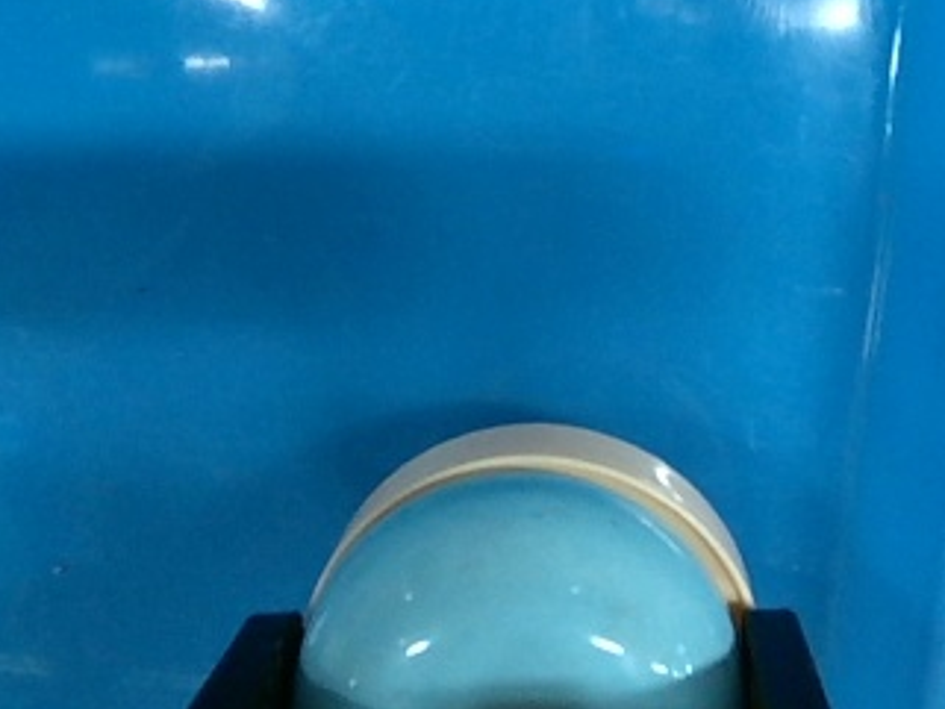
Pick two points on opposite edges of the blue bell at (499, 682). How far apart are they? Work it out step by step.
Real span ≈ 5.2 cm
Edges: (302, 672), (740, 695)
Apparent span = sqrt((740 - 302)^2 + (695 - 672)^2) = 439 px
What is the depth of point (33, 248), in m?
0.189
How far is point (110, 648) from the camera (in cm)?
19.7
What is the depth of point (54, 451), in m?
0.194
